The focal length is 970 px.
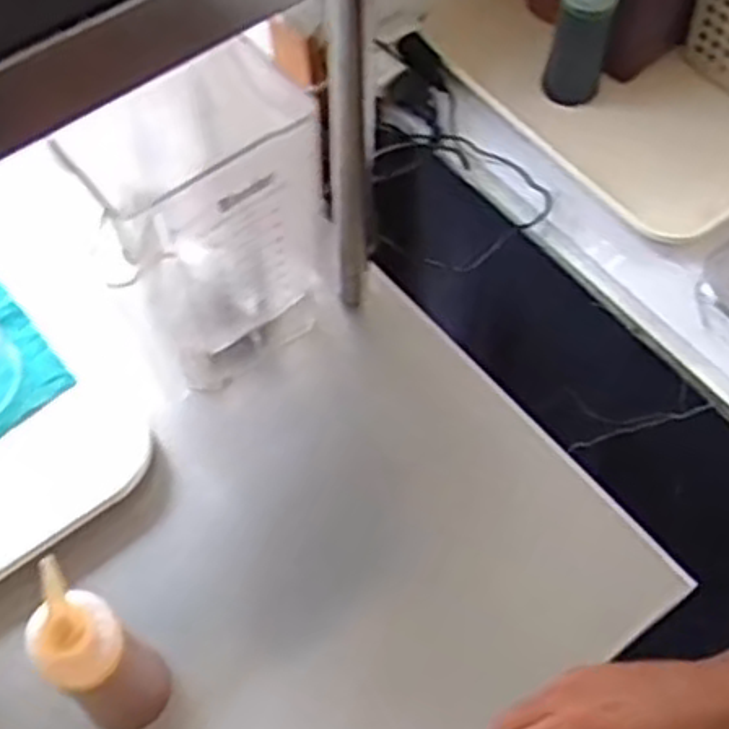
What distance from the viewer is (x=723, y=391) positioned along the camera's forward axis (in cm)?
73.6

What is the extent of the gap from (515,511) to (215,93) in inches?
16.09

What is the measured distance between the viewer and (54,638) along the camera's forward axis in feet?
1.635

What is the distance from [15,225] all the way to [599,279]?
47.0cm

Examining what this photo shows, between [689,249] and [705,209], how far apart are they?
7.2cm

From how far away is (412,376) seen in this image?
0.750 metres

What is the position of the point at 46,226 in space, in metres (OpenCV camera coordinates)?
(-0.253, -0.109, 0.768)

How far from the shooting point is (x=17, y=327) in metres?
0.721

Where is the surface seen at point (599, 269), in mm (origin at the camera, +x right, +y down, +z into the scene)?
(192, -78, 794)

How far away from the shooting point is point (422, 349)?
0.738 m

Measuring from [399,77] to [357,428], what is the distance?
32.7 centimetres

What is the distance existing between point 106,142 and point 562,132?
39.2cm

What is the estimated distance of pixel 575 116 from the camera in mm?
870

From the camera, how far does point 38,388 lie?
0.702 m

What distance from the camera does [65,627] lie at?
50.0cm

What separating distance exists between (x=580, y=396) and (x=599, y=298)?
8.1cm

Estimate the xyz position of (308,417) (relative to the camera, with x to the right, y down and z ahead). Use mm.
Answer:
(-45, 42, 778)

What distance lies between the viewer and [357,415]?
2.545 ft
